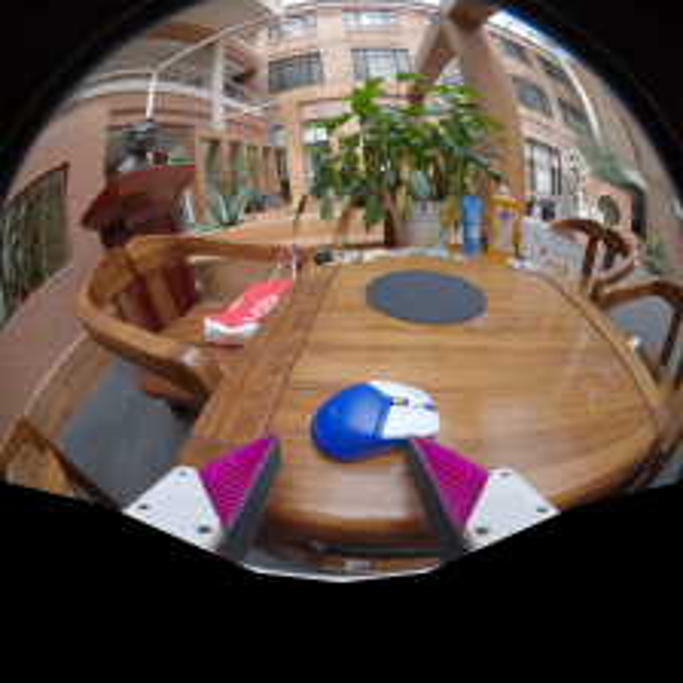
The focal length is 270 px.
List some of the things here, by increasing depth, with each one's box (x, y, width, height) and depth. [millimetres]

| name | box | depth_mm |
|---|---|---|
| blue and white computer mouse | [311, 381, 128, 79] | 195 |
| round black mat | [366, 271, 122, 52] | 427 |
| white bottle | [518, 204, 31, 61] | 523 |
| blue tube | [460, 192, 22, 67] | 542 |
| yellow bottle | [488, 180, 30, 79] | 556 |
| wooden chair | [76, 235, 205, 174] | 649 |
| red and white bag | [204, 247, 92, 98] | 746 |

